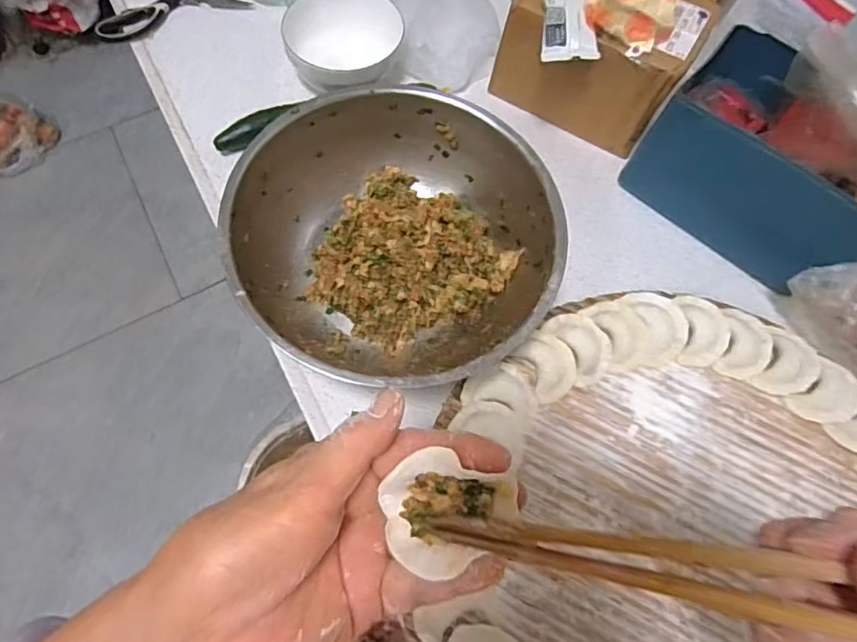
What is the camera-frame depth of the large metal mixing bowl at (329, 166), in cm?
47.9
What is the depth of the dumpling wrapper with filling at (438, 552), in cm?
22.6
